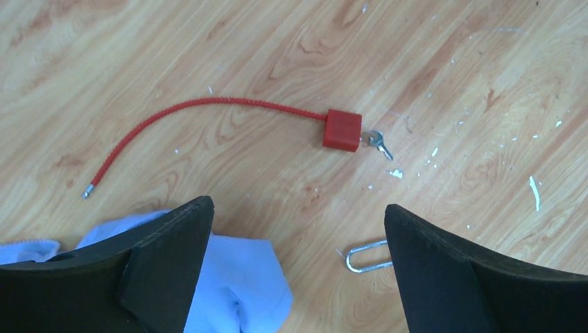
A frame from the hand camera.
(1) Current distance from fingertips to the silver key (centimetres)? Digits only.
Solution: 15.9
